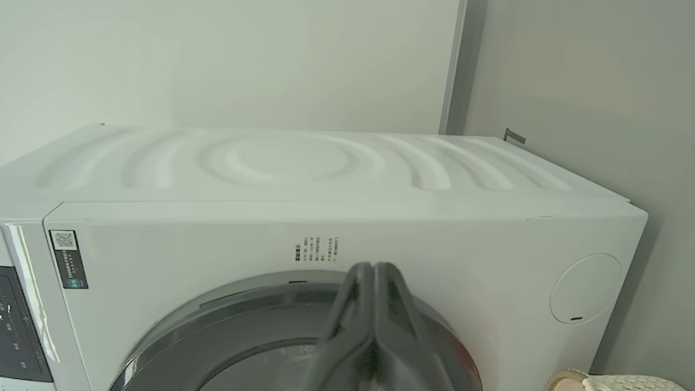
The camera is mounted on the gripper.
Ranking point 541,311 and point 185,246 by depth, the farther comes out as point 541,311.
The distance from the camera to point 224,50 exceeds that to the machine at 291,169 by 35.7cm.
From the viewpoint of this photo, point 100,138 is 67.9cm away.
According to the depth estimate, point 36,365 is 42.8cm from the camera.
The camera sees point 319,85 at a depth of 94.9cm.
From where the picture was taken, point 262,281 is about 43.3cm away.
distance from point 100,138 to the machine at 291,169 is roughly 33.7cm
